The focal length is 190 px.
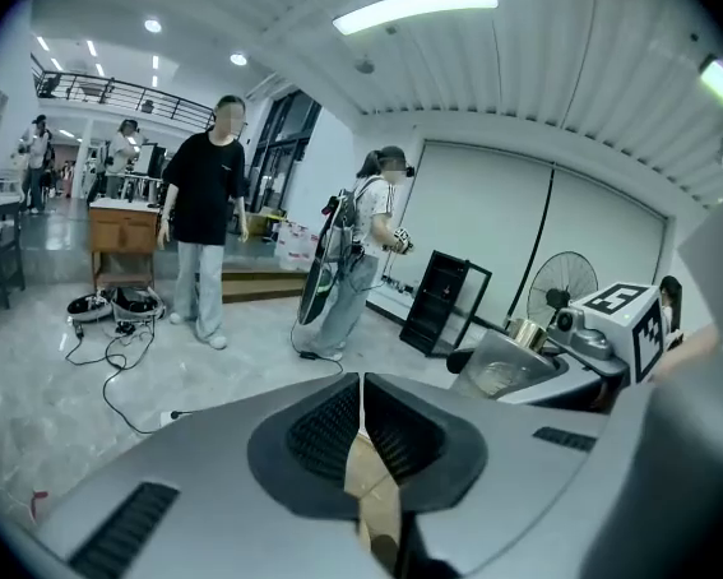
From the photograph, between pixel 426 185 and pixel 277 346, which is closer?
pixel 277 346

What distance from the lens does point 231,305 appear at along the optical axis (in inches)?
65.10

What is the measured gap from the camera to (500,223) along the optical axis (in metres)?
1.917

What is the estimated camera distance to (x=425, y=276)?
76.71 inches

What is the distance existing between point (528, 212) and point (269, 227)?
4.254 metres

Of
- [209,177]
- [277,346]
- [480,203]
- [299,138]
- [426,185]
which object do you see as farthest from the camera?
[299,138]

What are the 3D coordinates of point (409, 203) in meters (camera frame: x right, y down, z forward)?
(0.684, -1.204, 2.520)

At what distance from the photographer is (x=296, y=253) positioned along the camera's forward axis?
2.641 m

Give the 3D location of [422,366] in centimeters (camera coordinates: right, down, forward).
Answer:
(58.2, 74.2, 175.3)

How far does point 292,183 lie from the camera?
4078mm

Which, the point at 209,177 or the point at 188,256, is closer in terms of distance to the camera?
the point at 209,177

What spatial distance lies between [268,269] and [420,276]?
1.995 metres

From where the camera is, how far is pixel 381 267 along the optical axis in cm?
276.5

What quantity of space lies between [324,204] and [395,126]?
169.7 cm

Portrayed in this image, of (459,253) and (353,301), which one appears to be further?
(459,253)

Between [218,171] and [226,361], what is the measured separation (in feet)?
3.871

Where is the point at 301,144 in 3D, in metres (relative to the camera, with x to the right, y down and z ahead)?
(-1.455, -3.502, 3.866)

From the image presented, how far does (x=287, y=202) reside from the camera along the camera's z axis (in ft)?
13.763

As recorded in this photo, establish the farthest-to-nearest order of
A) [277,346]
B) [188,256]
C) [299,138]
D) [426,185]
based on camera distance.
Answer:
[299,138], [426,185], [277,346], [188,256]

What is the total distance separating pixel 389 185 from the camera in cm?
107.3

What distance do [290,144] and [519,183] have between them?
4960 mm

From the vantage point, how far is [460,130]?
1792 millimetres

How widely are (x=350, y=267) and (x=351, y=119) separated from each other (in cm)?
281.7
